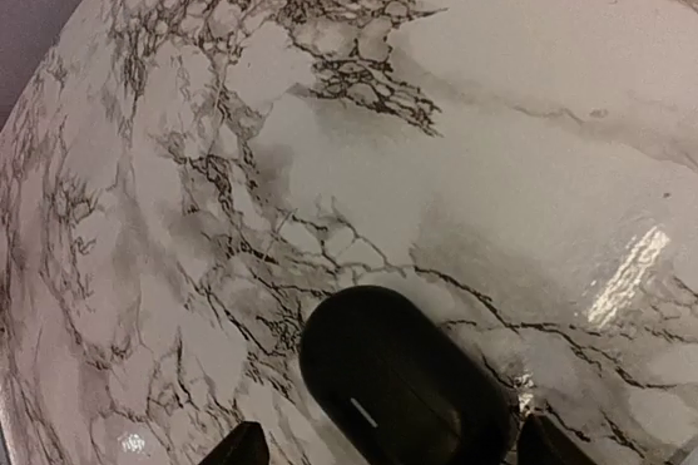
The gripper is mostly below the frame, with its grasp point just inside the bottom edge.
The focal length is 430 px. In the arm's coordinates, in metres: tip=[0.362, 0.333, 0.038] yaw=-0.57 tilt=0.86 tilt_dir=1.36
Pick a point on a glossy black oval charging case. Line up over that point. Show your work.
Glossy black oval charging case: pixel (407, 394)
Spot straight below the gripper: (397, 443)
Offset right in the image ≈ 0.003 m
Offset up in the image ≈ 0.012 m
Image right, in the arm's axes = (cos(yaw), sin(yaw)) = (cos(-0.57), sin(-0.57)) = (0.842, -0.540)
Image up, in the arm's axes = (-sin(yaw), cos(yaw)) = (0.540, 0.842)
Move = offset right · image right + offset up · image up = 0.003 · (0.842, -0.540) + 0.012 · (0.540, 0.842) = (0.009, 0.008) m
Goal = tip + move = (0.362, 0.333) + (0.009, 0.008) = (0.371, 0.341) m
Distance to move = √(0.009² + 0.008²) = 0.012 m
Already lined up (within 0.02 m)? 0.012 < 0.02, so yes
